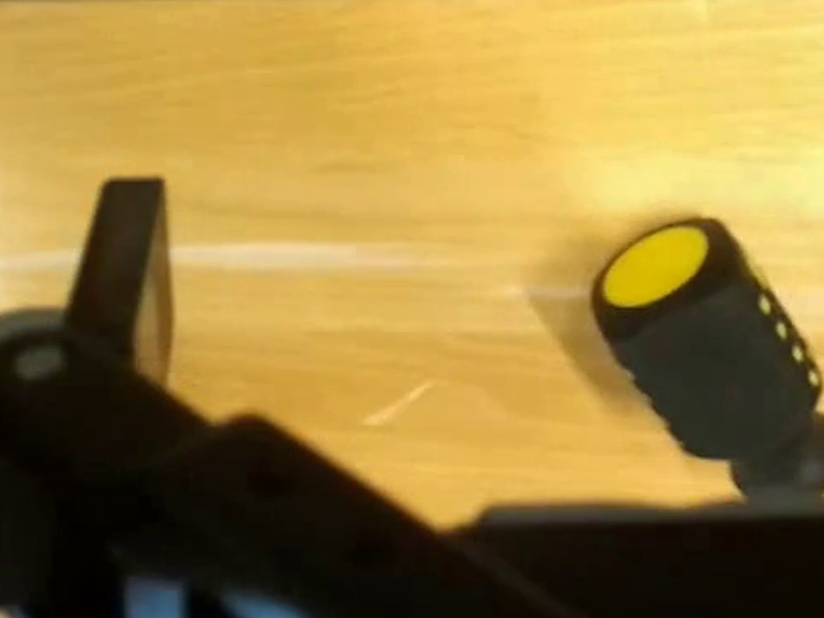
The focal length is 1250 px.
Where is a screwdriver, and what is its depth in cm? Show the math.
Pixel: (712, 343)
Edges: (658, 414), (792, 321)
Size in pixels = sqrt((792 - 658)^2 + (414 - 321)^2) = 163 px
Actual size ≈ 3.6 cm
Depth = focal length * actual size / size in pixels = 1250 * 3.6 / 163 = 27.6 cm
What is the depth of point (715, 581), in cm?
8.7
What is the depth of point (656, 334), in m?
0.272
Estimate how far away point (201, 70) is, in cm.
26.6
